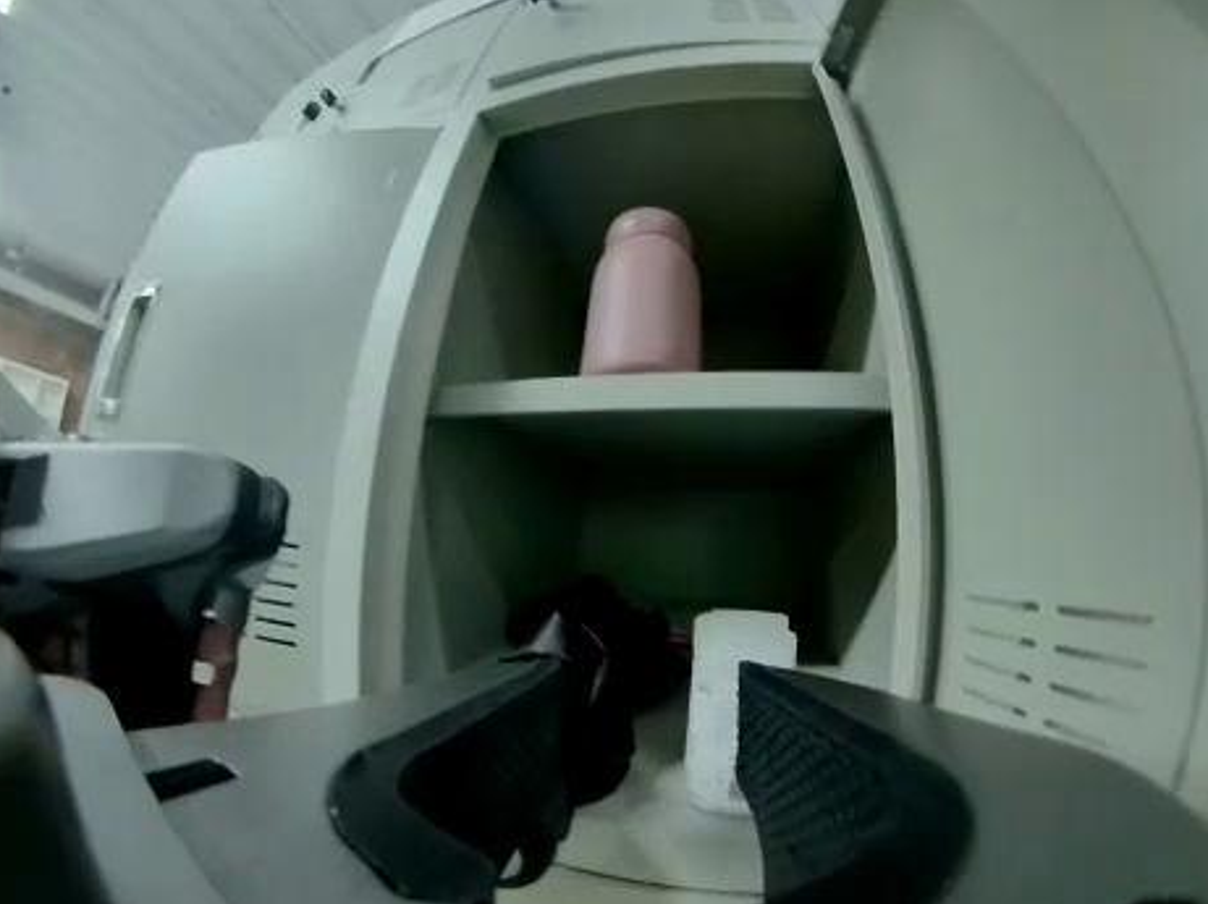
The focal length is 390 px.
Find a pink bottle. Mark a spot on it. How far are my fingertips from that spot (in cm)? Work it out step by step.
Where the fingertips would meet: pixel (621, 648), depth ≈ 10.7 cm
Pink bottle: pixel (648, 305), depth ≈ 22.8 cm
Forward = object depth - fingertip depth = 22.8 - 10.7 = 12.1 cm
Right of the fingertips ≈ 0.9 cm
Down from the fingertips ≈ -14.8 cm
Total distance = √(forward² + right² + down²) = √(12.1² + 0.9² + (-14.8)²) = 19.1 cm
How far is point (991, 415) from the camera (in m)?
0.109
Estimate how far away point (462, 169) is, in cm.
22.3
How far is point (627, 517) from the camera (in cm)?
56.3
